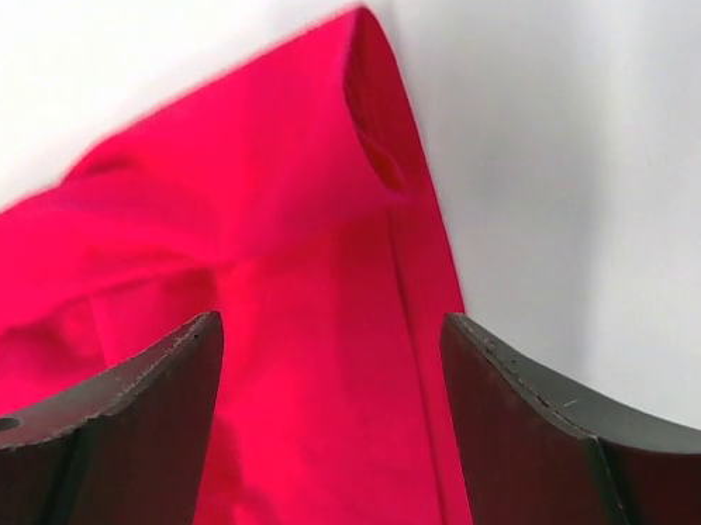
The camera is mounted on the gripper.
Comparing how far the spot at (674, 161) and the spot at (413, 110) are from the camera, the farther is the spot at (413, 110).
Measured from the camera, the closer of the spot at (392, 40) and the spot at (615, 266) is the spot at (615, 266).
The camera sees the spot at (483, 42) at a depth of 186 millimetres.
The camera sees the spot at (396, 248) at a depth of 193 millimetres.
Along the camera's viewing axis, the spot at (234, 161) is 207 millimetres out.
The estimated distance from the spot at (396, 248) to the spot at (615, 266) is 69 millimetres.
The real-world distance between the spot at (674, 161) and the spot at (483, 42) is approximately 71 millimetres.
